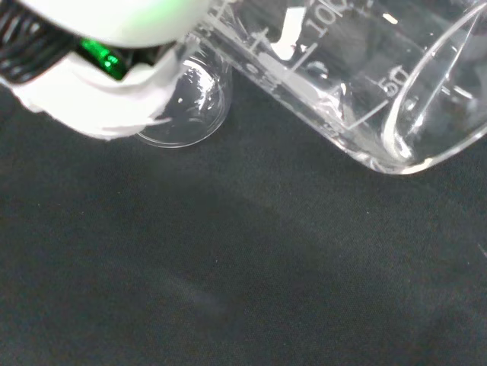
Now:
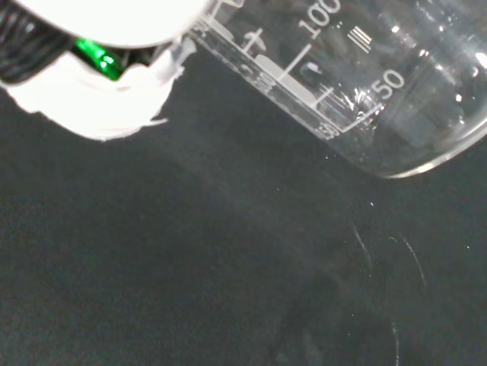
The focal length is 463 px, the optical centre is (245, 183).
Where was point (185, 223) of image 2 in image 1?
[260, 269]
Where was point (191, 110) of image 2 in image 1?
[251, 154]
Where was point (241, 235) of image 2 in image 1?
[327, 275]
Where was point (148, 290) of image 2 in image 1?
[229, 346]
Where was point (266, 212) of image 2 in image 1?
[352, 245]
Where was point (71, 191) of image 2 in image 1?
[141, 250]
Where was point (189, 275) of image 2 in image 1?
[273, 326]
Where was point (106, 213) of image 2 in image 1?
[176, 268]
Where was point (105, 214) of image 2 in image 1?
[176, 269]
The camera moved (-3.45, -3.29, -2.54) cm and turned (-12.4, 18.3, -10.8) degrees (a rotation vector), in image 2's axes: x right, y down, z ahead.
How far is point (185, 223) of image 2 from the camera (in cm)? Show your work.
Same point in image 1: (260, 269)
Lens distortion: small
Corrected for the turn = (260, 269) rotated by (12.4, -18.3, 10.8) degrees = (102, 156)
Disparity in x = 102 - 185 = -83 px
Pixels from centre = 102 - 245 = -143 px
Depth = (focal length × move right - pixels from centre × move ahead) / disparity = (463 × (-3.45) - (-143) × (-2.54)) / (-83) = (-1597.35 - 363.22) / (-83) = -1960.57 / (-83) = 23.6 cm
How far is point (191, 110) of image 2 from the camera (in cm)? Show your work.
Same point in image 1: (251, 154)
Lens distortion: small
Corrected for the turn = (251, 154) rotated by (12.4, -18.3, 10.8) degrees = (112, 33)
Disparity in x = 112 - 191 = -79 px
Pixels from centre = 112 - 245 = -133 px
Depth = (focal length × move right - pixels from centre × move ahead) / disparity = (463 × (-3.45) - (-133) × (-2.54)) / (-79) = (-1597.35 - 337.82) / (-79) = -1935.17 / (-79) = 24.5 cm
